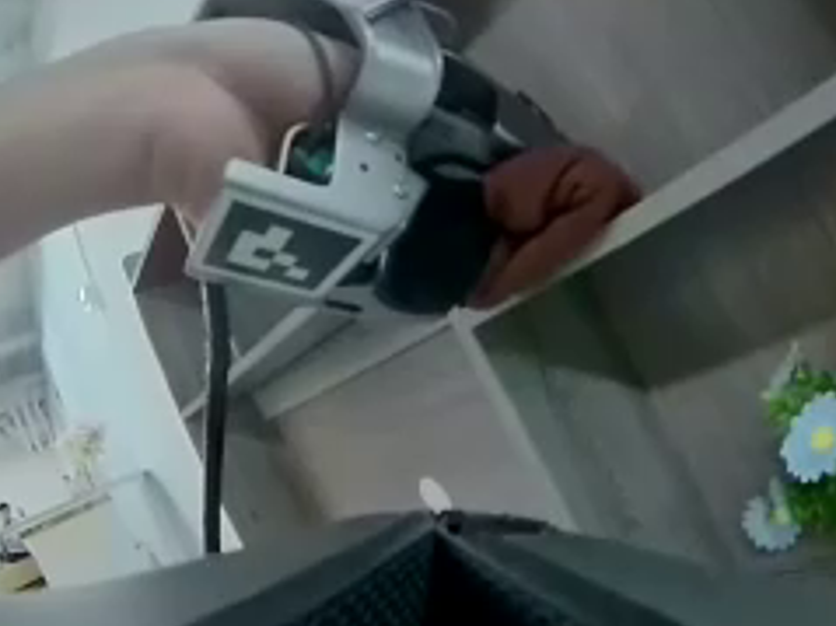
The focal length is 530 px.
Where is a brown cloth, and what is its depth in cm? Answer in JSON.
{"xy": [554, 201], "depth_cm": 21.3}
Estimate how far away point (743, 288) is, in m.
0.31
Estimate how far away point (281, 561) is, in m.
0.08
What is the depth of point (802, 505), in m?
0.22
